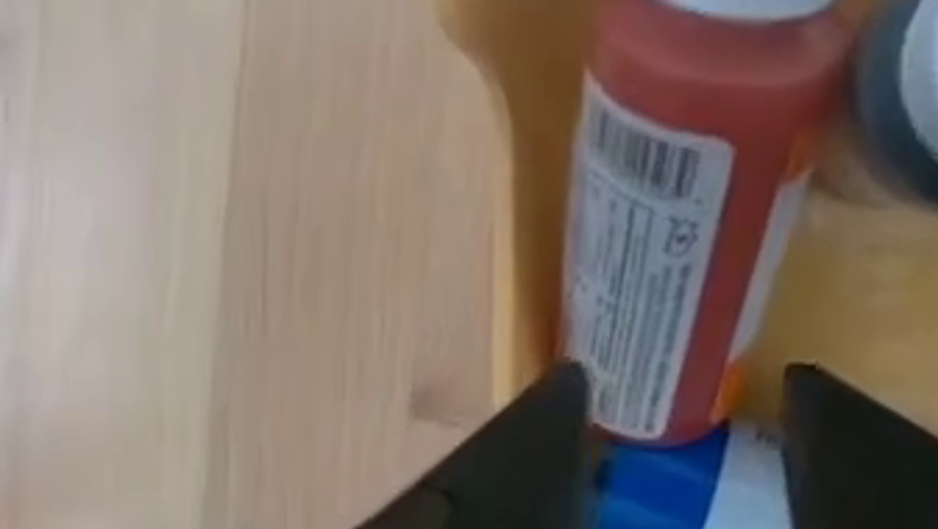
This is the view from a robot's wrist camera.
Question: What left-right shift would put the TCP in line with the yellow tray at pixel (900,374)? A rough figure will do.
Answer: 5 centimeters to the right

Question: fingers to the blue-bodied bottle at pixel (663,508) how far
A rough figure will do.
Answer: 6 centimeters

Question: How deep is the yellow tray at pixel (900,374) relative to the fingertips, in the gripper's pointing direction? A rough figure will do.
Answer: 7 centimeters

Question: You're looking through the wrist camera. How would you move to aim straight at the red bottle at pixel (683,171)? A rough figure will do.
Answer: 0 centimeters to the right and 3 centimeters up

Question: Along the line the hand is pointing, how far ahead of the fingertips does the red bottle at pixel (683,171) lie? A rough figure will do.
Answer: 2 centimeters

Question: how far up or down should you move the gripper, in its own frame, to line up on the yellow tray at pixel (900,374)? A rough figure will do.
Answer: 3 centimeters down

